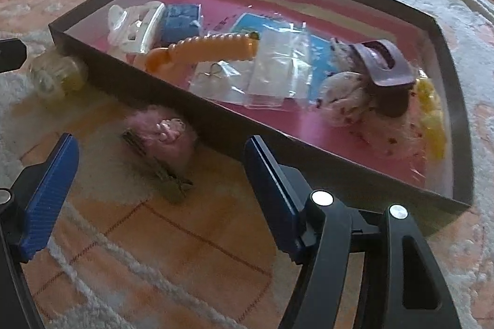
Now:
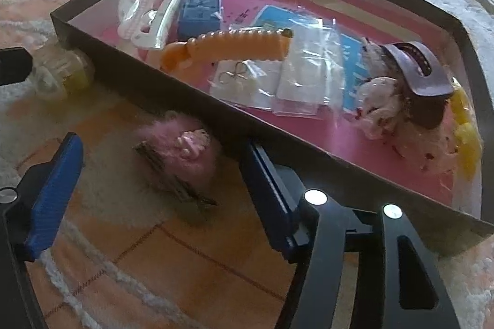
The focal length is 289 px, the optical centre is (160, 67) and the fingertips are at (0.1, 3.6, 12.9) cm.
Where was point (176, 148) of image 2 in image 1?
[155, 133]
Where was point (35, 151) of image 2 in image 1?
[38, 143]
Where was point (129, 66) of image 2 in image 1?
[118, 69]
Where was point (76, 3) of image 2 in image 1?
[70, 15]
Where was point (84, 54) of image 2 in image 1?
[79, 59]
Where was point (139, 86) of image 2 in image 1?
[128, 86]
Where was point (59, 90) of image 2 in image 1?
[57, 90]
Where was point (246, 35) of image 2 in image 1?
[219, 40]
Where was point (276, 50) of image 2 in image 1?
[245, 52]
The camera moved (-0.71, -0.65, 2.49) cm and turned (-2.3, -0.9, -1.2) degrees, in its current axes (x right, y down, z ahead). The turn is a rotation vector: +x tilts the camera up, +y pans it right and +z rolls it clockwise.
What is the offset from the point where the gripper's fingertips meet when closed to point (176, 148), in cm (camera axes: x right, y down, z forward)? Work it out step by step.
In image 1: (155, 133)
Lens distortion: small
With the camera's turn undone = (155, 133) rotated by (2.3, 0.9, 1.2) degrees = (158, 121)
Parallax in y = 121 - 148 = -27 px
Pixels from centre = 121 - 67 = 54 px
Depth = (focal length * move down - pixels from centre * move ahead) / parallax = (289 * (-0.65) - 54 * 2.49) / (-27) = (-187.85 - 134.46) / (-27) = -322.31 / (-27) = 11.9 cm
Right of the camera ~ 0.7 cm
Down from the camera ~ 3.5 cm
From the fingertips = (right, down, depth) - fingertips = (0.7, 3.5, 11.9) - (0.1, 3.6, 12.9) = (0.6, -0.1, -1.0) cm
Would closing now pinch that exact spot? yes
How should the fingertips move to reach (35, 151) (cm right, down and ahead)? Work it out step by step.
In image 1: (38, 143)
Lens distortion: large, but it has little effect on this depth
With the camera's turn undone = (38, 143) rotated by (2.3, 0.9, 1.2) degrees = (43, 128)
Parallax in y = 128 - 151 = -23 px
Pixels from centre = 128 - 67 = 61 px
Depth = (focal length * move down - pixels from centre * move ahead) / parallax = (289 * (-0.65) - 61 * 2.49) / (-23) = (-187.85 - 151.89) / (-23) = -339.74 / (-23) = 14.8 cm
Right of the camera ~ -7.1 cm
Down from the camera ~ 4.8 cm
From the fingertips = (right, down, depth) - fingertips = (-7.1, 4.8, 14.8) - (0.1, 3.6, 12.9) = (-7.2, 1.2, 1.9) cm
Would closing now pinch that exact spot? no
